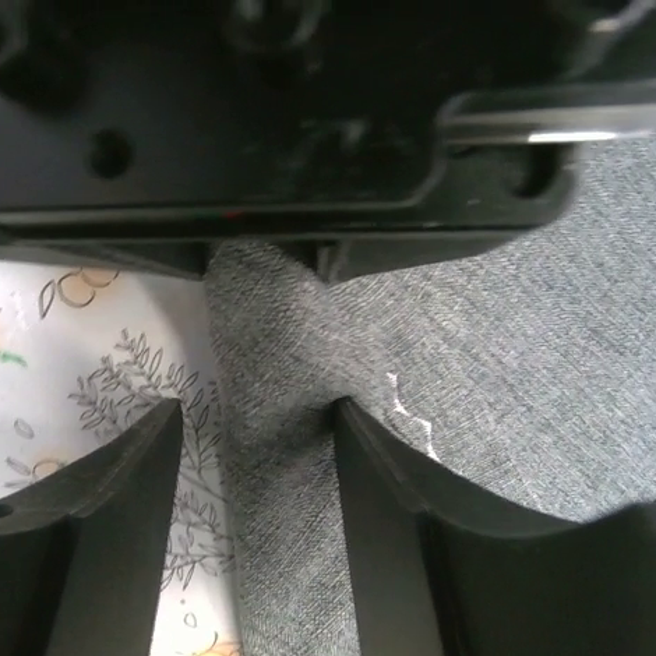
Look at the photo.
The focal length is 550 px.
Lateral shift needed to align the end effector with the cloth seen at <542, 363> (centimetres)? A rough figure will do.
9 centimetres right
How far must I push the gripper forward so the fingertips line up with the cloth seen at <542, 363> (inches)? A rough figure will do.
Around 1 inch
